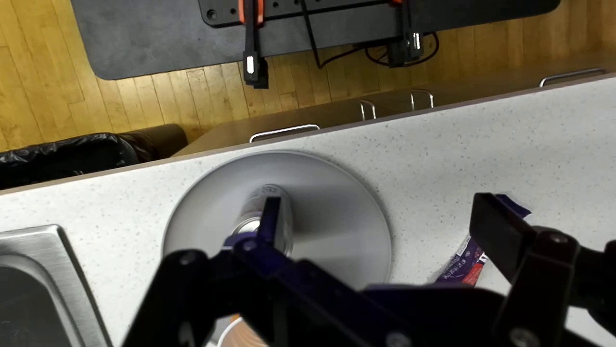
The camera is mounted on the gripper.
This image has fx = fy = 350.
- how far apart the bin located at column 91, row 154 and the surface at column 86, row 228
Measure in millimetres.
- 414 millimetres
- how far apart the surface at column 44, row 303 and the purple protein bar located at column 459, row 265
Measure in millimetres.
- 498 millimetres
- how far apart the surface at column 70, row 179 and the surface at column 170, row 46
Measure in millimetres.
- 192 millimetres
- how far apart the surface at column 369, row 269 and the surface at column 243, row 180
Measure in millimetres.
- 187 millimetres
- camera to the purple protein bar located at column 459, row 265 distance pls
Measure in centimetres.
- 42.4 centimetres
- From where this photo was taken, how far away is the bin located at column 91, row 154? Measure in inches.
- 29.2 inches
